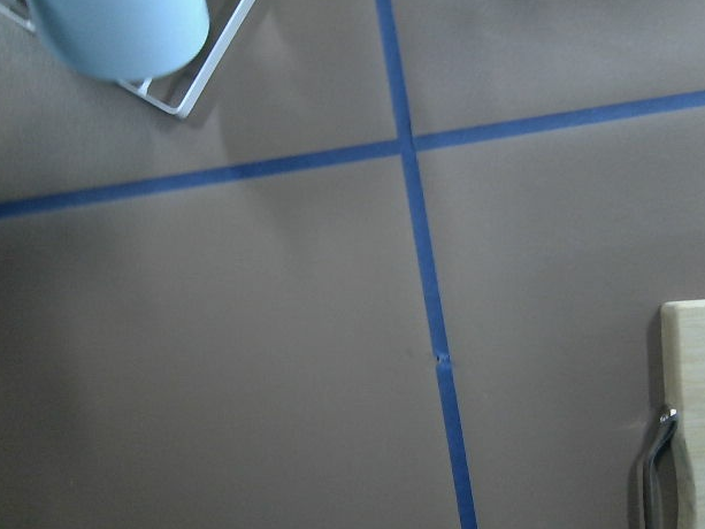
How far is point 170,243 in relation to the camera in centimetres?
33.0

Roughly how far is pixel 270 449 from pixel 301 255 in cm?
12.1

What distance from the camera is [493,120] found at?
33.0cm

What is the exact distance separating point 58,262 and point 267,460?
17.8 cm

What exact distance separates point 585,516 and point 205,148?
0.33 metres

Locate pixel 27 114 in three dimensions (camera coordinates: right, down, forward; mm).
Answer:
(-201, -93, 331)

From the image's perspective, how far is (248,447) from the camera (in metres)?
0.33

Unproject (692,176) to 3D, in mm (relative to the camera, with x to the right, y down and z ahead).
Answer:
(211, -54, 329)

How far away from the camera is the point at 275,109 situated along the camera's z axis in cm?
33.1

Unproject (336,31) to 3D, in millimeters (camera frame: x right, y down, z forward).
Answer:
(-10, -144, 331)

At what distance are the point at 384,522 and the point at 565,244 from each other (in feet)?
0.67

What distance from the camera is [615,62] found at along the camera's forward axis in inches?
12.98

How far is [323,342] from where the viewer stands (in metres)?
0.33

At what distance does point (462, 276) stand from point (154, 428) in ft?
0.69

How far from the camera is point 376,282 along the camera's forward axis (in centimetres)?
33.0

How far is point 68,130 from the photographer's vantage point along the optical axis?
331 millimetres

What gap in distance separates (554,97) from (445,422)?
212mm

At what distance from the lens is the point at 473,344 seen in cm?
33.0
